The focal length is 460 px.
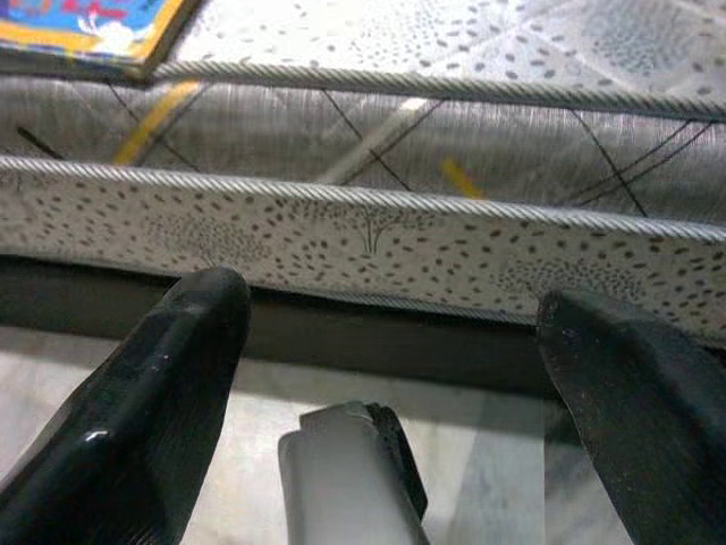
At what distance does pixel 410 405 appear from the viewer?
22.30 inches

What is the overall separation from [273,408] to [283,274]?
0.783ft

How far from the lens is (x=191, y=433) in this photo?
0.071m

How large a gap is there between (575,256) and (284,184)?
0.199 metres

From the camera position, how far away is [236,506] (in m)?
0.514

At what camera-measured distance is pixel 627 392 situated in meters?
0.070

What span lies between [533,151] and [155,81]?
245 mm

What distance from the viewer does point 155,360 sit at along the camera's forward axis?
0.064 m

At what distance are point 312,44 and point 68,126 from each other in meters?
0.177

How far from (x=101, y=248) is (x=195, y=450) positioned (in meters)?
0.402

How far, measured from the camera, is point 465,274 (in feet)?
1.146

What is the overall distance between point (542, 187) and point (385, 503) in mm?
201

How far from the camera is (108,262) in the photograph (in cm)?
43.5

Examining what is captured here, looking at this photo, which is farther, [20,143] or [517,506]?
[517,506]

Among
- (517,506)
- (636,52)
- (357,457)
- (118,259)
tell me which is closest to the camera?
(357,457)

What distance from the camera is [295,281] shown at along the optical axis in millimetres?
405

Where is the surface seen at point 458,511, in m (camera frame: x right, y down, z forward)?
(0.103, 0.265, 0.514)

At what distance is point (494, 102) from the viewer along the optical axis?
274mm

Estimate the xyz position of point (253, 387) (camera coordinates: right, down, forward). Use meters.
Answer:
(-0.142, 0.143, 0.581)

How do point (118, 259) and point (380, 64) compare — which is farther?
point (118, 259)

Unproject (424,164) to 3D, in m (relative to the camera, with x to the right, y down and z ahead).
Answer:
(0.036, -0.068, 0.287)

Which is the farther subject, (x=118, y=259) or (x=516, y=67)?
(x=118, y=259)

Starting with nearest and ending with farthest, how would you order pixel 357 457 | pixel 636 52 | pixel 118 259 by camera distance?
pixel 357 457
pixel 636 52
pixel 118 259
